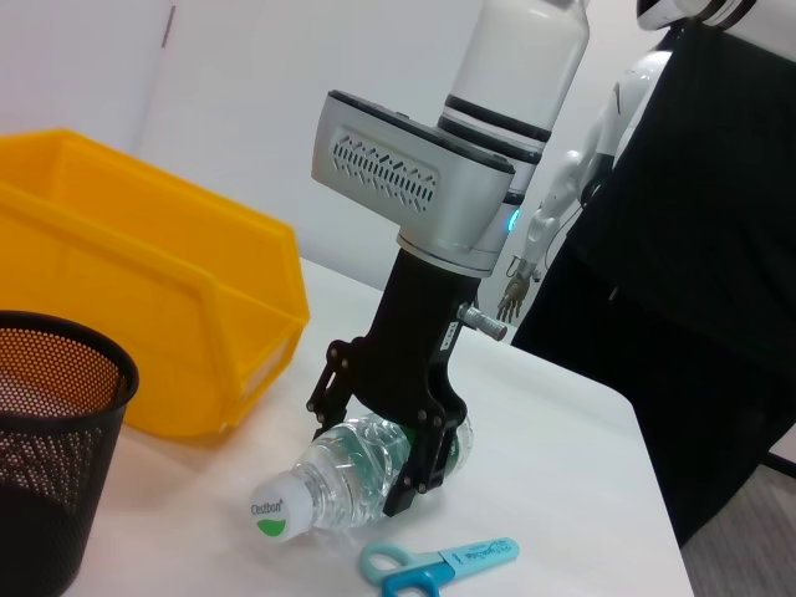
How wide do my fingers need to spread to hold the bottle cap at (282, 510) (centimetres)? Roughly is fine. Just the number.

3

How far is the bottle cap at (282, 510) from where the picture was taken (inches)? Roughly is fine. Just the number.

15

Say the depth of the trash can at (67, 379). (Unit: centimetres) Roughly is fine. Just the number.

35

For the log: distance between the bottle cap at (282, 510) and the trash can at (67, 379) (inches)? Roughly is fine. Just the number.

5

